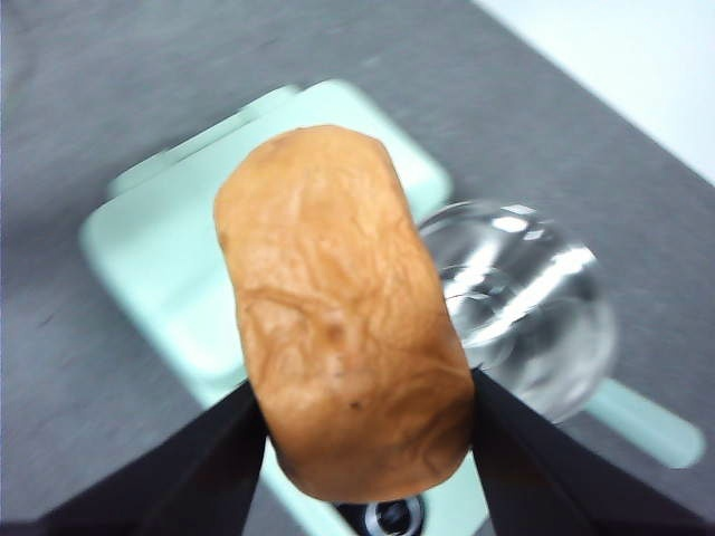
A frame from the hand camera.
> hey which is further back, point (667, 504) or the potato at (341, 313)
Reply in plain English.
Of point (667, 504) and the potato at (341, 313), the one farther from the camera is the potato at (341, 313).
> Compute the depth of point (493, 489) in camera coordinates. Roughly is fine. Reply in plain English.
In this image, the depth of point (493, 489) is roughly 10 centimetres.
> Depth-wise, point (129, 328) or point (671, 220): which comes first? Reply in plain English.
Of point (129, 328) and point (671, 220), the shallower in depth is point (129, 328).
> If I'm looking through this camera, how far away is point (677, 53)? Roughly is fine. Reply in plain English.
The distance from the camera to point (677, 53) is 56 centimetres.
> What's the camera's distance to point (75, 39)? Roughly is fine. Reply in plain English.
Point (75, 39) appears at a camera distance of 56 centimetres.
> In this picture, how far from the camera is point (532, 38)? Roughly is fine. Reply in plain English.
From the viewpoint of this photo, point (532, 38) is 67 centimetres away.
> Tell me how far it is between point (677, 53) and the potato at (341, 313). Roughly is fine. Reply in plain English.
The vector from point (677, 53) to the potato at (341, 313) has a length of 62 centimetres.
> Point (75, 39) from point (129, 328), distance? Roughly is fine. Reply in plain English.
The real-world distance between point (75, 39) and point (129, 328) is approximately 36 centimetres.
